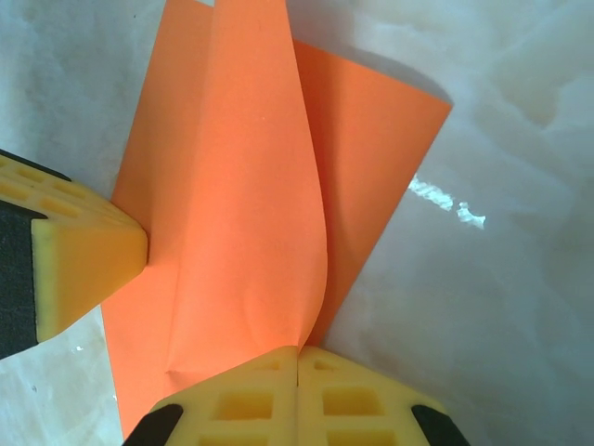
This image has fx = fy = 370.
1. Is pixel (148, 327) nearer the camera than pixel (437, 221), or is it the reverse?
pixel (437, 221)
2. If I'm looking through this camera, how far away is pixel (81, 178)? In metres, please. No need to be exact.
0.15 m
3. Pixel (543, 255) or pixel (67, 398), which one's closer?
pixel (543, 255)
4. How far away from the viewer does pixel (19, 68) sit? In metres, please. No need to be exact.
0.17 m
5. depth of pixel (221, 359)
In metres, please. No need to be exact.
0.11 m
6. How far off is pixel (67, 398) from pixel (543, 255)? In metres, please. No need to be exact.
0.20 m
